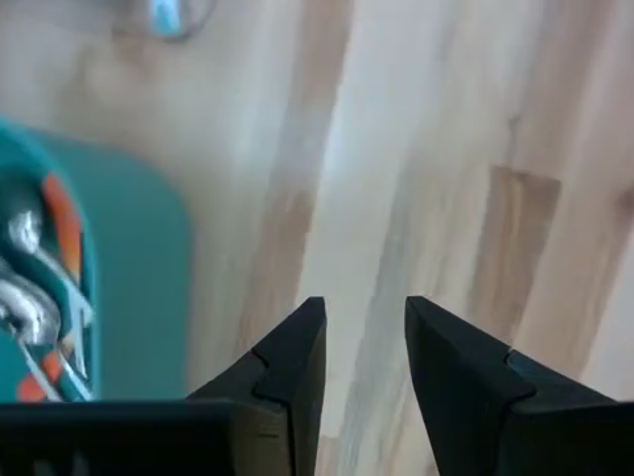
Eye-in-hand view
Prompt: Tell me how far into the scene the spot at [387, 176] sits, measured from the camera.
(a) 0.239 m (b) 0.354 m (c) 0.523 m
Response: a

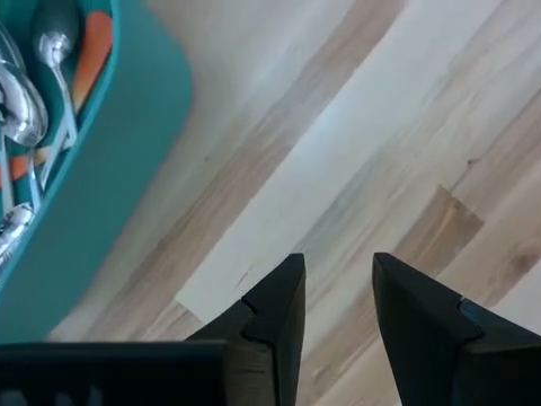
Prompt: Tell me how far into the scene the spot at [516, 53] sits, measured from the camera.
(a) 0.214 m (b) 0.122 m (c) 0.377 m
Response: a

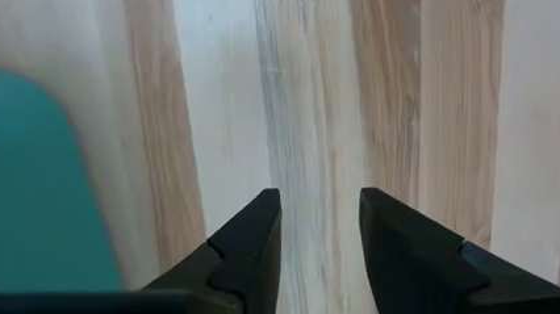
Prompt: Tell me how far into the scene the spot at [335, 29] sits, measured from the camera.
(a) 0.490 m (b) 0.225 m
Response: b

